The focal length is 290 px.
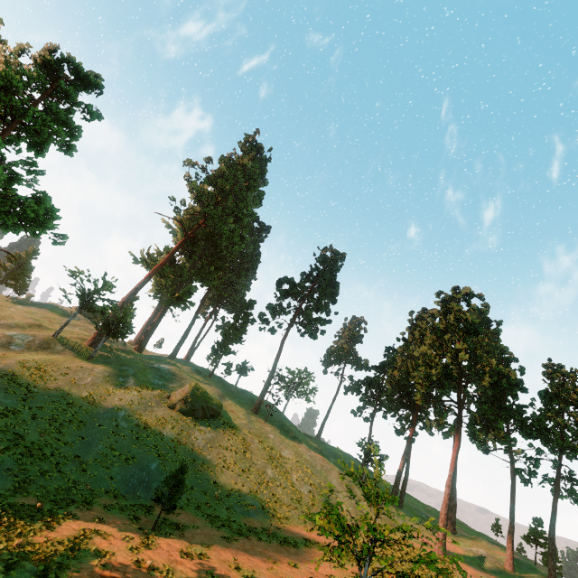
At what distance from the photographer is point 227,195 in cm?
5125

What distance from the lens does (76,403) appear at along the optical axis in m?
25.7

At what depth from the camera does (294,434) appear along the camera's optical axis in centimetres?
4362

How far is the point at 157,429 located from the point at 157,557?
1446 centimetres

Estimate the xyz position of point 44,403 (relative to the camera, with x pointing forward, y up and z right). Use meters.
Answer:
(24.23, -9.58, -20.49)

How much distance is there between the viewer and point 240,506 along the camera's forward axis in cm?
2345

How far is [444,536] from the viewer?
28531mm

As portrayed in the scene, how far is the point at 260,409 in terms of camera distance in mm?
48719

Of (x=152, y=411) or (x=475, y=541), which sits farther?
(x=475, y=541)

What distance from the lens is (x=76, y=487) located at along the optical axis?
1859 cm

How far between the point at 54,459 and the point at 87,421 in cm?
519

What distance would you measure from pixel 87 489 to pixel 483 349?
178 feet

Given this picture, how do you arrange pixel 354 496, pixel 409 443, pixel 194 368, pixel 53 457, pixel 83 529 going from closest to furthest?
pixel 354 496 → pixel 83 529 → pixel 53 457 → pixel 409 443 → pixel 194 368

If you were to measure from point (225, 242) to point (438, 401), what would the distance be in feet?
126

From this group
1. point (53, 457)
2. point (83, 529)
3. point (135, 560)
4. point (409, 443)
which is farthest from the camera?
point (409, 443)

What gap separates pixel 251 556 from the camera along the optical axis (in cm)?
1728

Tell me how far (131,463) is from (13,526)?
30.8 ft

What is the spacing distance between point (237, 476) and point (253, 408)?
18.4 meters

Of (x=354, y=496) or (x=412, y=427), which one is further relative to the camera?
(x=412, y=427)

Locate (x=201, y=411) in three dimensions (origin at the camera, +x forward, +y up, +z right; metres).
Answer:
(32.62, -13.81, -9.84)

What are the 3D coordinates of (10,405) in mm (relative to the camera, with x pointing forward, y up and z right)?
(22547, -9054, -21737)

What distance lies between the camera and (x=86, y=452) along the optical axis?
2139cm

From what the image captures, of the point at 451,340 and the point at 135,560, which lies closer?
the point at 135,560
